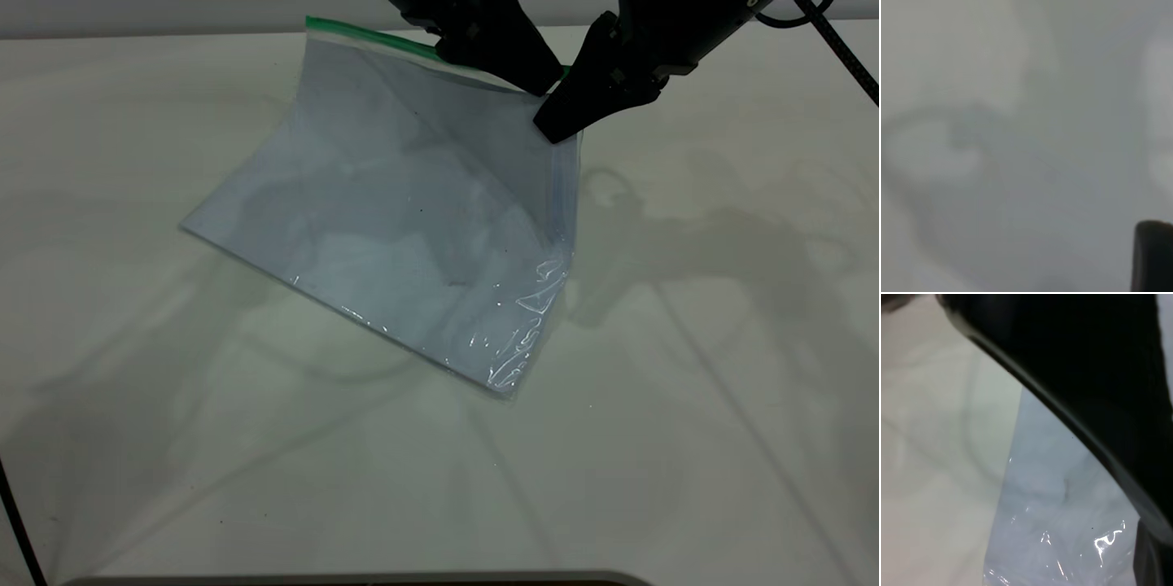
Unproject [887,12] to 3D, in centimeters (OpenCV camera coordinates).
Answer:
(-6.7, -6.4, 30.5)

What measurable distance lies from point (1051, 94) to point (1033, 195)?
2.12 inches

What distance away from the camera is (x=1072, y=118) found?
1.002 feet

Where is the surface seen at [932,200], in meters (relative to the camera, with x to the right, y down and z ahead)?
(-0.041, 0.023, 0.272)

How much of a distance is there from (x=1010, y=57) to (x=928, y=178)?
77mm

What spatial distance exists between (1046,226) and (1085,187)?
2.8cm

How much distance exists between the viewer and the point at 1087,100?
1.025 feet

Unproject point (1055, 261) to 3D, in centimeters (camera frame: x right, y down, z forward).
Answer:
(1.3, 5.0, 27.6)

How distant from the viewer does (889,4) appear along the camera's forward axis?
0.307 metres

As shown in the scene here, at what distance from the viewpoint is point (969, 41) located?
0.309 meters

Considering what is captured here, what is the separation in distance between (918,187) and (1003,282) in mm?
54

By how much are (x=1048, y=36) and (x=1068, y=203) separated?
0.295 feet

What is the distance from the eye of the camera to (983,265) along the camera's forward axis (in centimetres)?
26.8

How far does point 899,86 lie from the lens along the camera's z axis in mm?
290

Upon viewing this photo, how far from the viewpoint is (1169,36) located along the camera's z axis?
1.126 feet

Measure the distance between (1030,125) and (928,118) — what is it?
0.047 metres

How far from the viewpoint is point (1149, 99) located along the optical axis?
1.057 ft

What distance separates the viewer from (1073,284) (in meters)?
0.274
